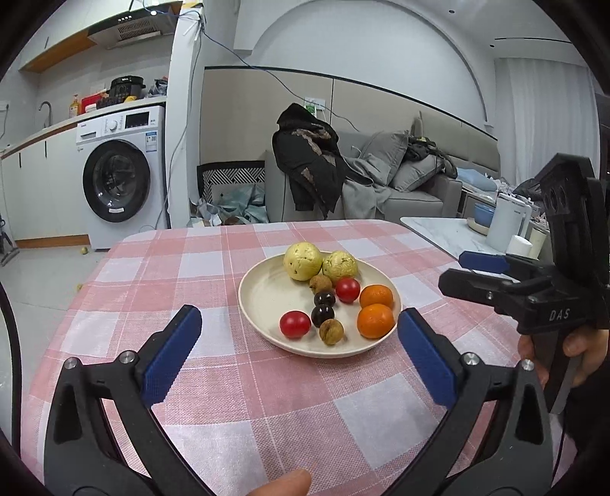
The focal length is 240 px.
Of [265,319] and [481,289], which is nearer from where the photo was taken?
[481,289]

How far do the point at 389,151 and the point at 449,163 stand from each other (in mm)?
504

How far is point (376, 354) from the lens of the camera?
21.6 cm

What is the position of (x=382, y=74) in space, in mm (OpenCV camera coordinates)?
(817, -1613, 1772)

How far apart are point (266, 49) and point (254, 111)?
58.4cm

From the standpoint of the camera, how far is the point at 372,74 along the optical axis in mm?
1753

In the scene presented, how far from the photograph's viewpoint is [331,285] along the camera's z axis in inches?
11.54

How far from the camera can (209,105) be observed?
1.519 metres

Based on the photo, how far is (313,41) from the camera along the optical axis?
149.9 centimetres

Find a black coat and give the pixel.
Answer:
[305, 168]

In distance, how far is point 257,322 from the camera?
0.241 meters

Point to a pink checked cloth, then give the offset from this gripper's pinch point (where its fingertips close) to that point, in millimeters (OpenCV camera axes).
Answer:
(229, 401), offset (-59, 103, 27)

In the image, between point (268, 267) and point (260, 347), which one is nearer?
point (260, 347)

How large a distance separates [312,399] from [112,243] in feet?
5.011

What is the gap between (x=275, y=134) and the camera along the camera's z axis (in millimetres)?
1181

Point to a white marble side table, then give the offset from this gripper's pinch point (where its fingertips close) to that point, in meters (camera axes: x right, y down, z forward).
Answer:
[439,229], offset (0.608, -0.076, 0.759)

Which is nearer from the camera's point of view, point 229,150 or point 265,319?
point 265,319

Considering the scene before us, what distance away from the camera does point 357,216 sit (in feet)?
4.157

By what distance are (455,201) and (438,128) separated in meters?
1.133

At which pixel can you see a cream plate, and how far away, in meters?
(267, 294), 0.296 meters

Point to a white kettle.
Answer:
(507, 221)

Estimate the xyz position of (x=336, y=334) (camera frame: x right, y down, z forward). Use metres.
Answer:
(0.037, 0.095, 0.218)

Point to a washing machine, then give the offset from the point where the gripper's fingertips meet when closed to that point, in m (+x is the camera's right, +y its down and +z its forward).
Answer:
[118, 179], offset (-1.225, -0.437, 1.077)
